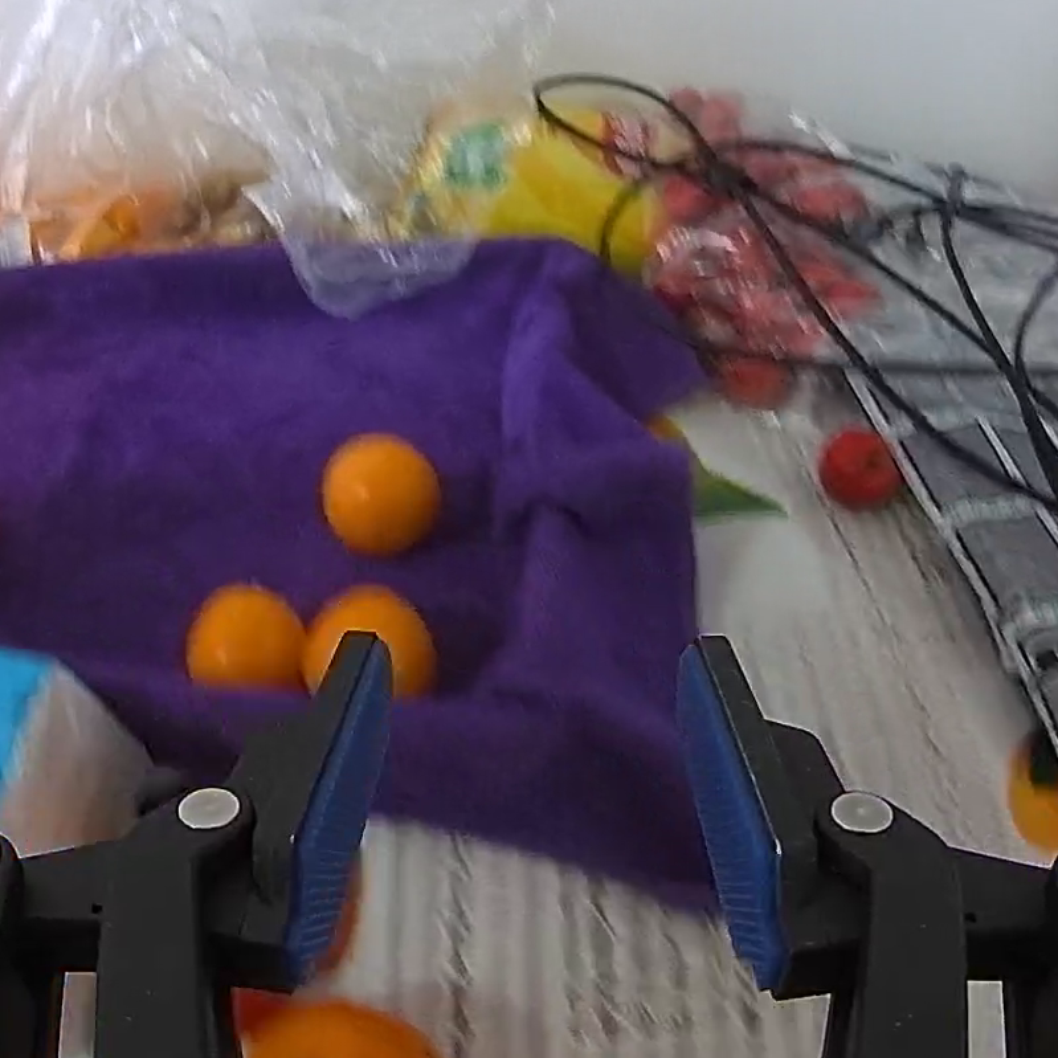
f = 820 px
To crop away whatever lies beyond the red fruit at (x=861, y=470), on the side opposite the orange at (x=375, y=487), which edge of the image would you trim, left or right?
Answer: right
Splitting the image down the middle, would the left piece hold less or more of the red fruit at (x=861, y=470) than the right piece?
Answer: less
